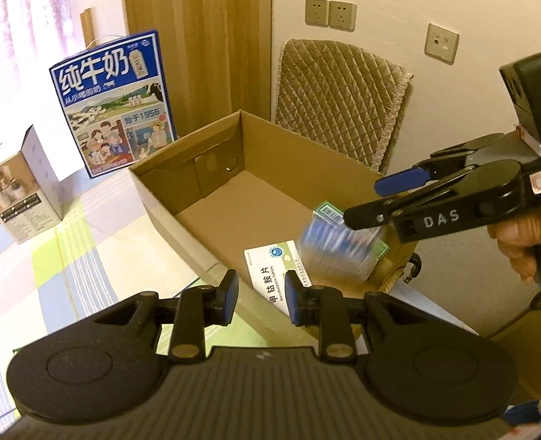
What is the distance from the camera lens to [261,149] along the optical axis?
435 mm

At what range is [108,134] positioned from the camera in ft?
1.472

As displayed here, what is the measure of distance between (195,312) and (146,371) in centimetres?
3.3

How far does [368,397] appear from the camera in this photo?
0.044m

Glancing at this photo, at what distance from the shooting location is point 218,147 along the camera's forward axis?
0.416 m

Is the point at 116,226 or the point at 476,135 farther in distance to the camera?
the point at 476,135

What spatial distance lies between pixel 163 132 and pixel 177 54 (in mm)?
254

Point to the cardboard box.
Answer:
[211, 154]

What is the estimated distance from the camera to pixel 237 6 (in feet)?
1.925

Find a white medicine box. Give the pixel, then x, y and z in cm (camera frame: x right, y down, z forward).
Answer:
(271,270), at (0.1, 6.4, 33.1)

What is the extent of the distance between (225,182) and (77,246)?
303 millimetres

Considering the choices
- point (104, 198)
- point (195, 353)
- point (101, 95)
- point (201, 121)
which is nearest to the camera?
point (195, 353)

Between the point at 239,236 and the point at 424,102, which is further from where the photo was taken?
the point at 424,102

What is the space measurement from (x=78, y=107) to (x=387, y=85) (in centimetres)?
70.9

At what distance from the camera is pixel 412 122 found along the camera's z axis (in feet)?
2.078

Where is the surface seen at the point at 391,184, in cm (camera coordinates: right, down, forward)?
(11.2, -3.2, 22.3)

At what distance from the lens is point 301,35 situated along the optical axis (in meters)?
0.688

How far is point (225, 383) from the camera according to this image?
5.0 cm

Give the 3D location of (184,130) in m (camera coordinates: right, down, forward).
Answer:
(-0.258, -0.268, 0.725)
